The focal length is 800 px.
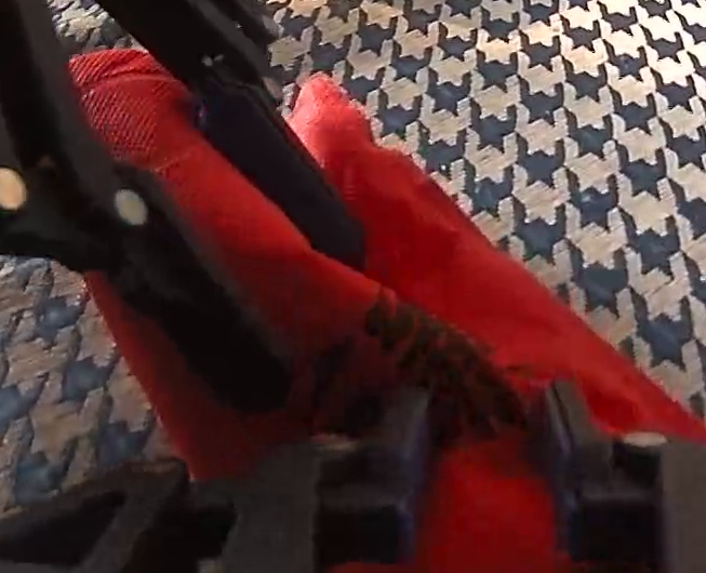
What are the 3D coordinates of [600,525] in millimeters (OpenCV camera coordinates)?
(30, 31, 95)

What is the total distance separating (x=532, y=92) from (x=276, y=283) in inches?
6.67

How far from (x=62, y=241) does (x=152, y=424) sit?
8.8cm

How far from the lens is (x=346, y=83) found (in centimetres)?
30.9

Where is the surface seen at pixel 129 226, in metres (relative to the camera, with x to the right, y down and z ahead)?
(-0.038, -0.010, 0.134)

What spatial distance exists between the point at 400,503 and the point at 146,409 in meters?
0.13

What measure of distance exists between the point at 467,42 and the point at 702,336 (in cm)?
16.9

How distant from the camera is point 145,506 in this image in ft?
0.27

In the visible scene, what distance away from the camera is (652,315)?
21.4cm

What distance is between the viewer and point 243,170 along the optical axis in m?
0.20

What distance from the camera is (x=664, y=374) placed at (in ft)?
0.66

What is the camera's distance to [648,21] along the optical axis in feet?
1.06

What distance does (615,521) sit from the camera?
0.10 metres

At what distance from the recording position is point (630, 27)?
0.32 m

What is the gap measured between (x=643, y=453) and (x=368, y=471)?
0.04 meters

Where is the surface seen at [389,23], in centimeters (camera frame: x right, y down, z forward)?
(1.4, -11.3, 33.4)

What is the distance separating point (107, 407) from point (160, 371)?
0.06 metres

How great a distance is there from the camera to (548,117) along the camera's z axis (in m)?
0.28
